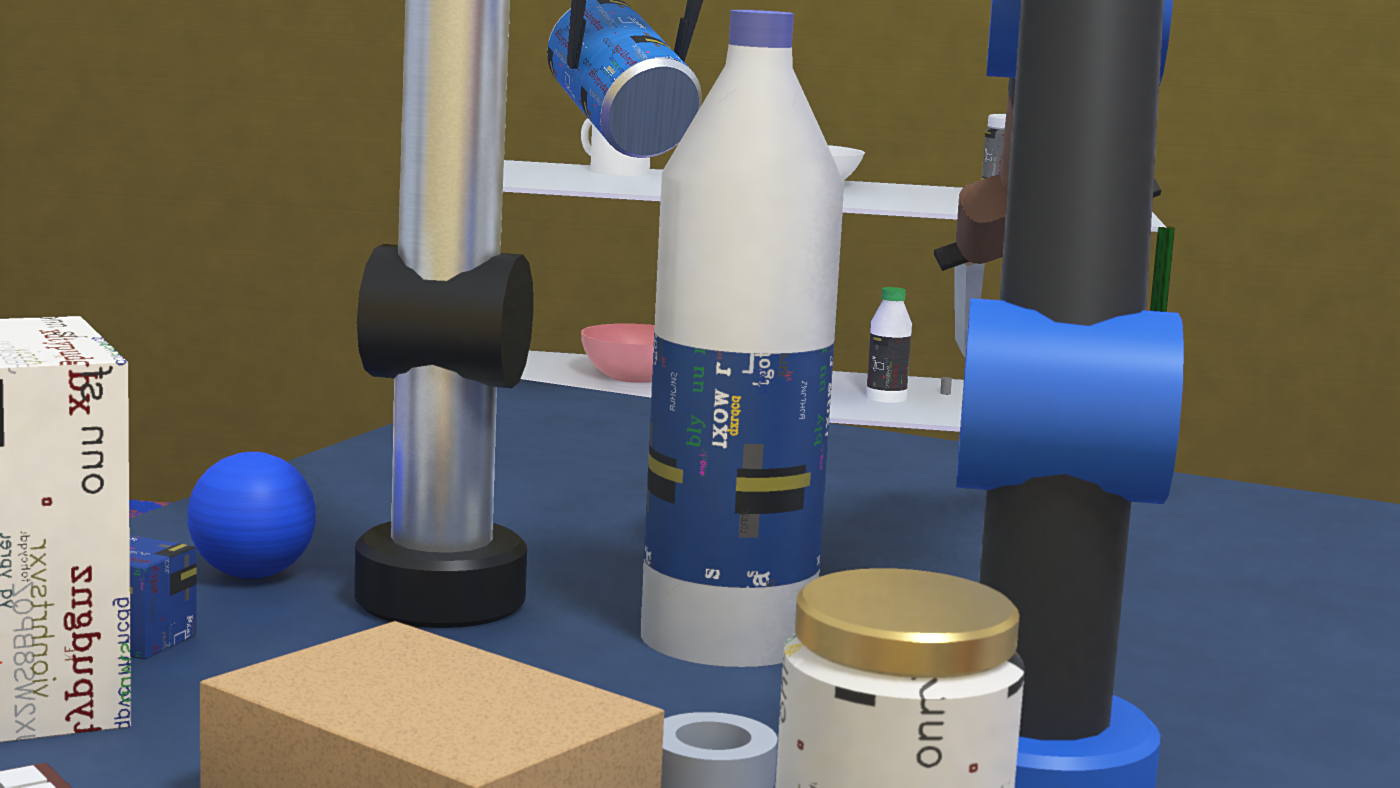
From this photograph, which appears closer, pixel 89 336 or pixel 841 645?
pixel 841 645

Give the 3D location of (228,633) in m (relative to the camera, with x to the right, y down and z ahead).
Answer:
(-0.231, 0.117, 1.042)

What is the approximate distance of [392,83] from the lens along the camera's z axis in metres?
3.804

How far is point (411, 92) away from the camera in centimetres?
103.5

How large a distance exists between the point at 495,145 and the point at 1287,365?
294.7 centimetres

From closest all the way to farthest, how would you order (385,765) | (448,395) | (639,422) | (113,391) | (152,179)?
(385,765) → (113,391) → (448,395) → (639,422) → (152,179)

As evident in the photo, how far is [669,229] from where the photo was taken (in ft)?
3.311

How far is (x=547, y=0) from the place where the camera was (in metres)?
3.748

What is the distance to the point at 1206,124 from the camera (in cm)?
368.8

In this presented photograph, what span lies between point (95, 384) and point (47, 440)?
3.0cm

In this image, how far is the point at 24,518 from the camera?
0.878m

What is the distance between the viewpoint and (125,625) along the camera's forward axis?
0.906 meters

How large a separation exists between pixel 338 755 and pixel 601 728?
0.322ft

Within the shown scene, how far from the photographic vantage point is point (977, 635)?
2.247ft

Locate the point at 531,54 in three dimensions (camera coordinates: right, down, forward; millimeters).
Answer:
(-298, -601, 3770)

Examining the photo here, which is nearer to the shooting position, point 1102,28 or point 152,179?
point 1102,28

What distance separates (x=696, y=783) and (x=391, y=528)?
289mm

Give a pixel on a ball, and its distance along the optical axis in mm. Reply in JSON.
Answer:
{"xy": [251, 515], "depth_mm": 1094}
